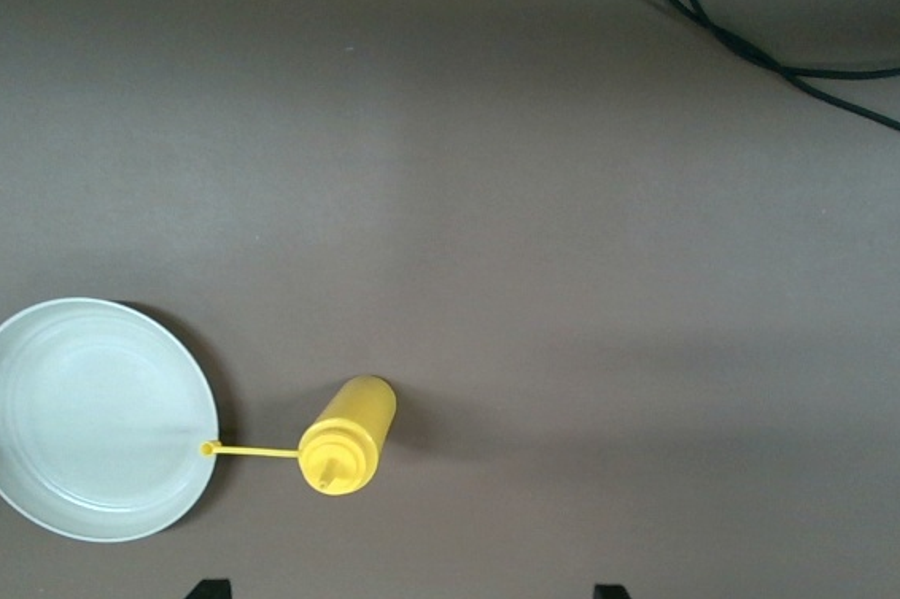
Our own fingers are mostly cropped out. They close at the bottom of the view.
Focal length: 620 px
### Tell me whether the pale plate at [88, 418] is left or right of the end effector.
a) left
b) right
a)

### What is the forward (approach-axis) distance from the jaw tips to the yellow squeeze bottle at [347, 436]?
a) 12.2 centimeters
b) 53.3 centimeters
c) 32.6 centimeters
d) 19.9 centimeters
d)

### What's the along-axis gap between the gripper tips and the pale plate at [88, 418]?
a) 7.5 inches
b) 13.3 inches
b)

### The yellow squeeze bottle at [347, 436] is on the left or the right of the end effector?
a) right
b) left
b)

